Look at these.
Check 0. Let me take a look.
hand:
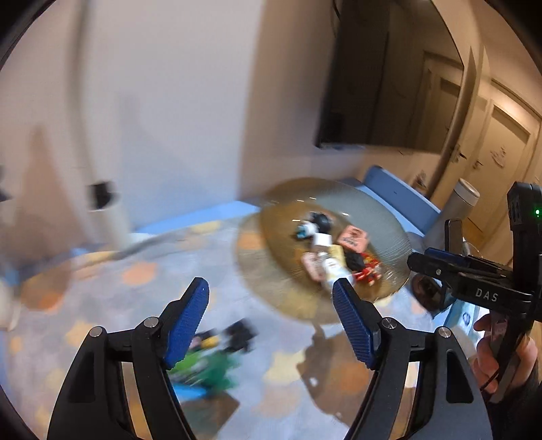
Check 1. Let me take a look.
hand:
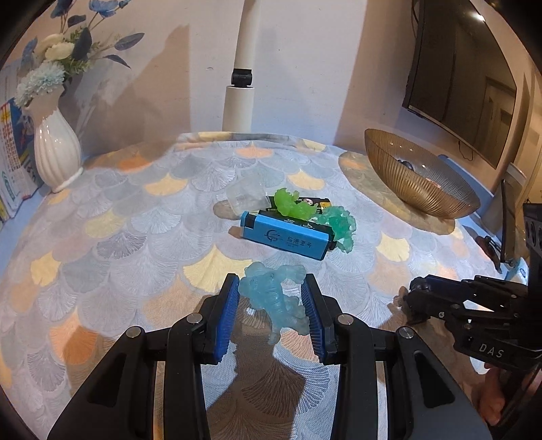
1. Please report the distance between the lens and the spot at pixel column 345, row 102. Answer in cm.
38.8
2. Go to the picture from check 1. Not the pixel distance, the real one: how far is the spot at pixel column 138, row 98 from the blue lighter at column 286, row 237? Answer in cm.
38.0
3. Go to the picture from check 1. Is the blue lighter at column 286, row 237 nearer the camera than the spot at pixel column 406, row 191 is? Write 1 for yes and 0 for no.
1
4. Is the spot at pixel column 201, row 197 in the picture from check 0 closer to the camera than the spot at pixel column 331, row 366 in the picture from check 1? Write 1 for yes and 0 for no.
0
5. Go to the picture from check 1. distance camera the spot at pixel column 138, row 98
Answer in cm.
28.4
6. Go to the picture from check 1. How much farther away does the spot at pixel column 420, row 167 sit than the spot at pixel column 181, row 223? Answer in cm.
15.9
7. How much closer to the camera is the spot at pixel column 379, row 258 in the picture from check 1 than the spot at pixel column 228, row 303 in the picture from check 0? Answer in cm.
6.8
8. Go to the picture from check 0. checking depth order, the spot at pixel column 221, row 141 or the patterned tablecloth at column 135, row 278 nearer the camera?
patterned tablecloth at column 135, row 278
